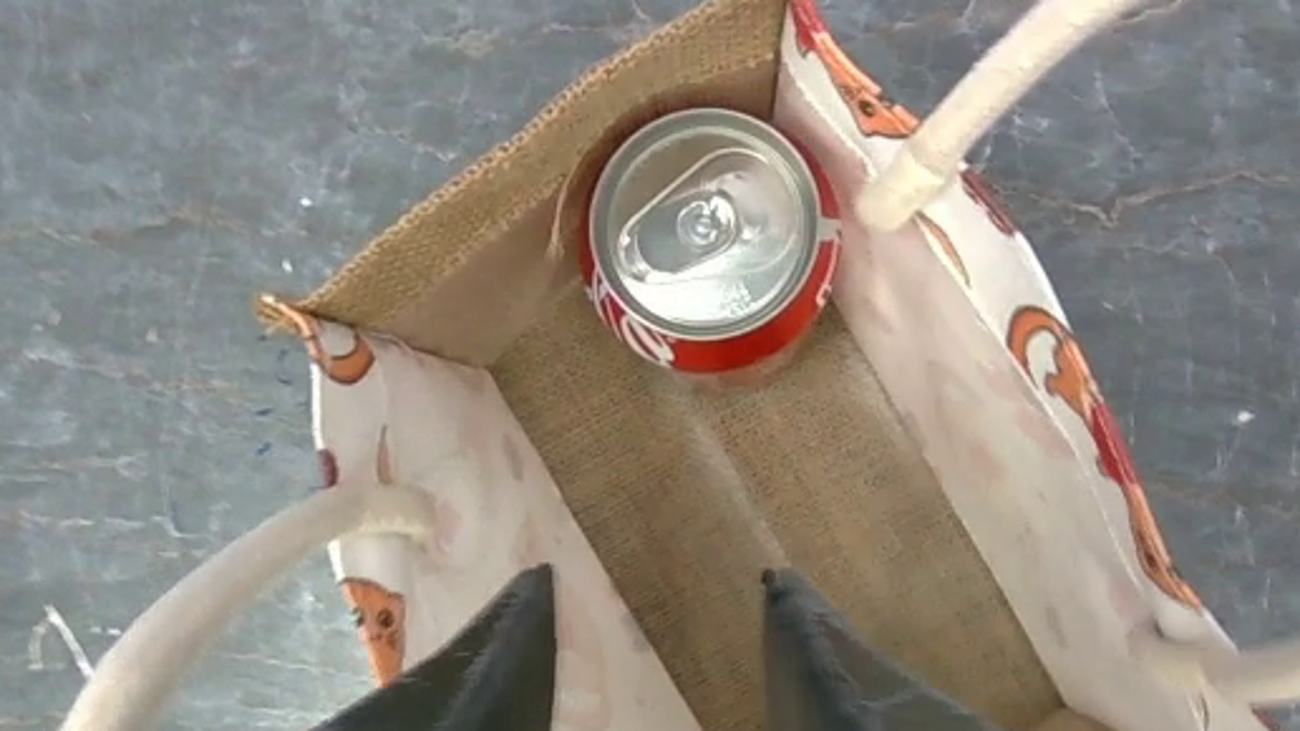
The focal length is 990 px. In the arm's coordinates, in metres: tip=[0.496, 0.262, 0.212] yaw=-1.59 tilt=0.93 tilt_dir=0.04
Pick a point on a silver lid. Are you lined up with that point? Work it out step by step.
Silver lid: at (709, 235)
Going straight down, the gripper lands at: (710, 561)
Offset right in the image ≈ 0.006 m
Offset up in the image ≈ 0.078 m
Image right, in the arm's axes = (cos(yaw), sin(yaw)) = (cos(-1.59), sin(-1.59)) = (-0.019, -1.000)
Image up, in the arm's axes = (-sin(yaw), cos(yaw)) = (1.000, -0.019)
Move = offset right × image right + offset up × image up = 0.006 × (-0.019, -1.000) + 0.078 × (1.000, -0.019) = (0.078, -0.007) m
Target = tip + move = (0.496, 0.262) + (0.078, -0.007) = (0.574, 0.255) m
Distance to move = √(0.078² + (-0.007)²) = 0.078 m
Lined up (within 0.02 m)? 0.078 ≥ 0.02, so no
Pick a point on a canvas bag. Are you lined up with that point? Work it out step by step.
Canvas bag: at (973, 414)
Going straight down, the gripper lands at: (710, 561)
Offset right in the image ≈ 0.073 m
Offset up in the image ≈ 0.041 m
Image right, in the arm's axes = (cos(yaw), sin(yaw)) = (cos(-1.59), sin(-1.59)) = (-0.019, -1.000)
Image up, in the arm's axes = (-sin(yaw), cos(yaw)) = (1.000, -0.019)
Move = offset right × image right + offset up × image up = 0.073 × (-0.019, -1.000) + 0.041 × (1.000, -0.019) = (0.040, -0.074) m
Target = tip + move = (0.496, 0.262) + (0.040, -0.074) = (0.536, 0.188) m
Distance to move = √(0.040² + (-0.074)²) = 0.084 m
Lined up (within 0.02 m)? 0.084 ≥ 0.02, so no
